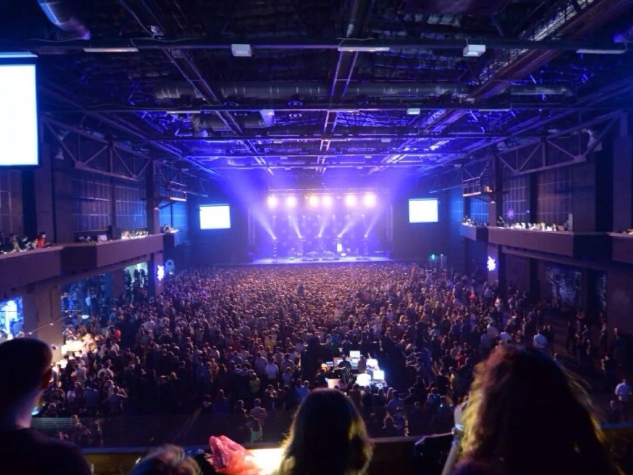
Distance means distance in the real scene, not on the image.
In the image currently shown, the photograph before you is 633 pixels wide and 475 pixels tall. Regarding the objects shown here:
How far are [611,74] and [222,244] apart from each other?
968 inches

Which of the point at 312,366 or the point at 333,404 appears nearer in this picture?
the point at 333,404

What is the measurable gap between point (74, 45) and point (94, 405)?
5.73 m

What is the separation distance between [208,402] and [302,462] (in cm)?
608

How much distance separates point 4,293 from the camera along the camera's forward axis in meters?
8.02

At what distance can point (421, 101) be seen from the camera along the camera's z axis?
30.9ft

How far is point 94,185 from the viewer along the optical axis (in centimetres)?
1401

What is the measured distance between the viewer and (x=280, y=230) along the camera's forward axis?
3818 centimetres

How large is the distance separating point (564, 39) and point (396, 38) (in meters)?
2.46

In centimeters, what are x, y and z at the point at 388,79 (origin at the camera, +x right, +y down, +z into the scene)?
(171, -374, 941)

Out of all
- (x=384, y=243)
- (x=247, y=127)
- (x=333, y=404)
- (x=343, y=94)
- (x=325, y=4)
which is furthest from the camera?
(x=384, y=243)

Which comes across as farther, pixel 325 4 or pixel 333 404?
pixel 325 4

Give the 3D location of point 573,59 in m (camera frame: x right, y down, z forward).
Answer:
(5.15, -3.57, 7.96)

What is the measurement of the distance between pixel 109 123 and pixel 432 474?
11019mm

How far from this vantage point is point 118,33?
5.34 m

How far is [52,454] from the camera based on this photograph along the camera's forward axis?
141 centimetres

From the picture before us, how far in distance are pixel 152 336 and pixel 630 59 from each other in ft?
40.5

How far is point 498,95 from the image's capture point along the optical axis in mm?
9615

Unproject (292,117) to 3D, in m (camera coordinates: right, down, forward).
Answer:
(-0.77, -3.82, 12.79)

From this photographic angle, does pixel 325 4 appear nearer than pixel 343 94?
Yes

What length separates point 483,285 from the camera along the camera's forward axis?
19.4 meters

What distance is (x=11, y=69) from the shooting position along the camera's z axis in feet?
13.4

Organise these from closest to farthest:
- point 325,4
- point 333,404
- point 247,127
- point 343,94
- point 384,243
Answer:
point 333,404
point 325,4
point 343,94
point 247,127
point 384,243
